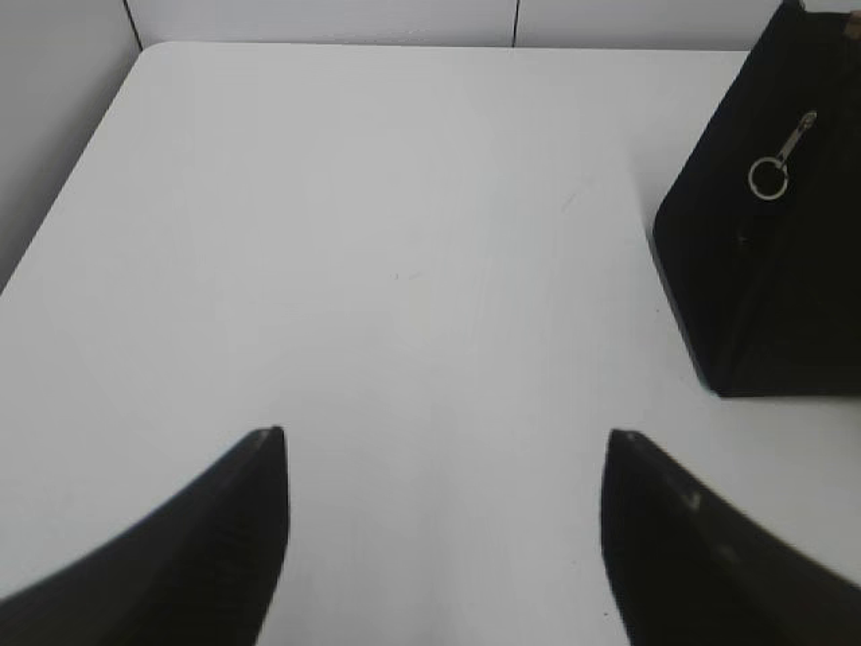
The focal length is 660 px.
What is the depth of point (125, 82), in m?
0.598
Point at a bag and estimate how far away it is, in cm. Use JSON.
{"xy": [758, 229], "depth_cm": 34.4}
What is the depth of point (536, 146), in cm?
54.5
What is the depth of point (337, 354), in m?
0.401
